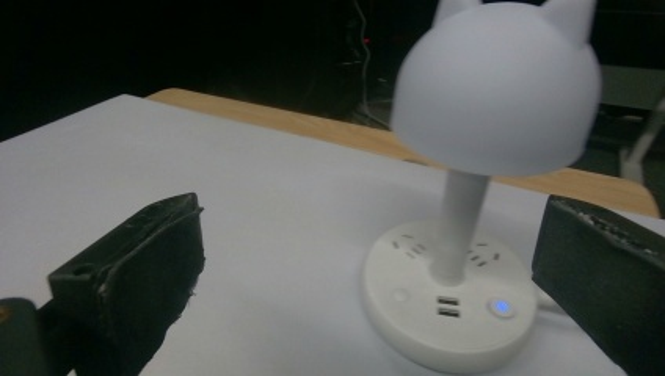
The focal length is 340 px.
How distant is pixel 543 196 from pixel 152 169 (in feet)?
1.46

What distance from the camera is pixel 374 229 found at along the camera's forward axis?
32.0 centimetres

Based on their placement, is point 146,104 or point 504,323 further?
point 146,104

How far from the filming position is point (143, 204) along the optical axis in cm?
36.4

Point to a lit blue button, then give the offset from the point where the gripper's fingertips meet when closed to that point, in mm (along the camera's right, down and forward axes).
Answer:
(501,307), offset (99, 70, 104)

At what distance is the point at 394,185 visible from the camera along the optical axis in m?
0.37

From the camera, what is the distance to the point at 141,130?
1.651 ft

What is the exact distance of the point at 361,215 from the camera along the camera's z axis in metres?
0.34

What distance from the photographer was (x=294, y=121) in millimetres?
548

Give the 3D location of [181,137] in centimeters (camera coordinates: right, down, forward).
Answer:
(-21.4, -7.2, 48.3)

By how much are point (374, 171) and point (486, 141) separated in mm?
257

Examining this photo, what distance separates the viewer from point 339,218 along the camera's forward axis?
33.5 cm

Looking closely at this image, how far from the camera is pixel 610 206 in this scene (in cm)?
36.5

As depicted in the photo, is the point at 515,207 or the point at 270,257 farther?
the point at 515,207

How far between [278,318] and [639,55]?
1693 mm

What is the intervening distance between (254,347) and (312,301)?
0.05 m

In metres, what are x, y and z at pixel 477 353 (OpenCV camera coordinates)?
(0.085, 0.096, 0.197)

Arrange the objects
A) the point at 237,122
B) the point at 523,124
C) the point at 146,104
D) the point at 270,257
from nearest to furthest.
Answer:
the point at 523,124 → the point at 270,257 → the point at 237,122 → the point at 146,104
